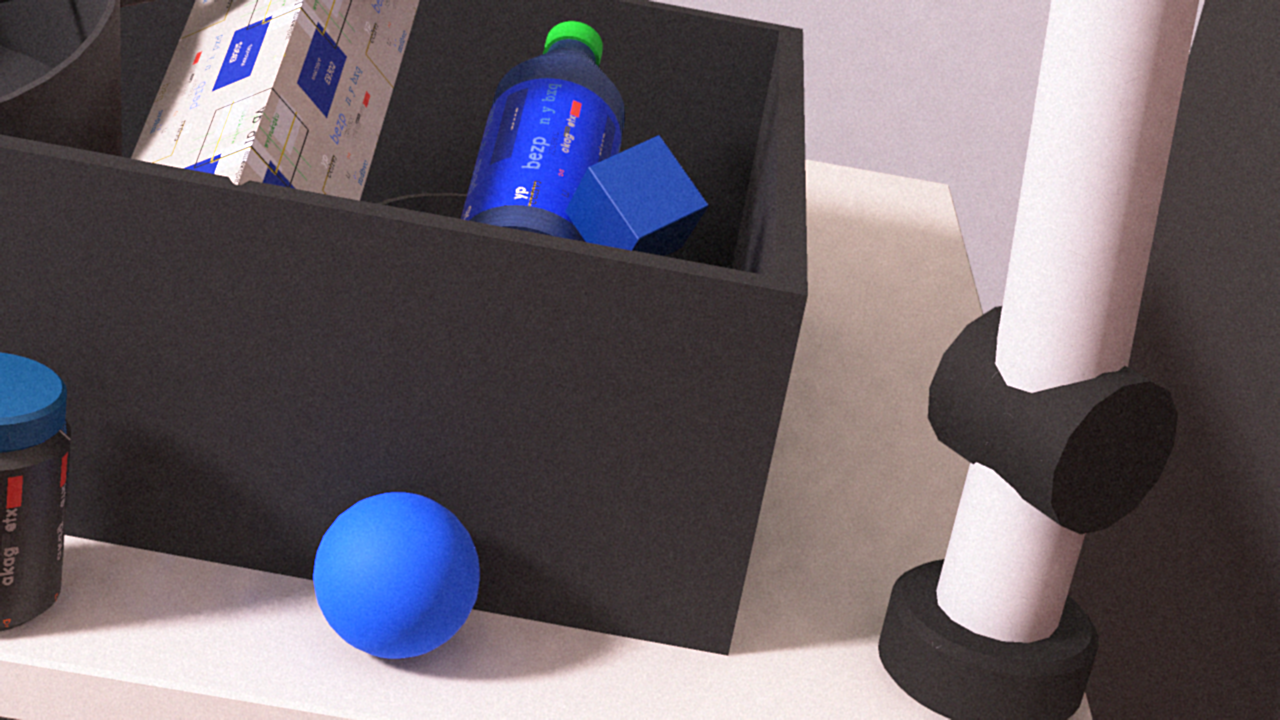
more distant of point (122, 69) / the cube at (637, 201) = point (122, 69)
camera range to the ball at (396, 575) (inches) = 32.5
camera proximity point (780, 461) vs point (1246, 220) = point (780, 461)
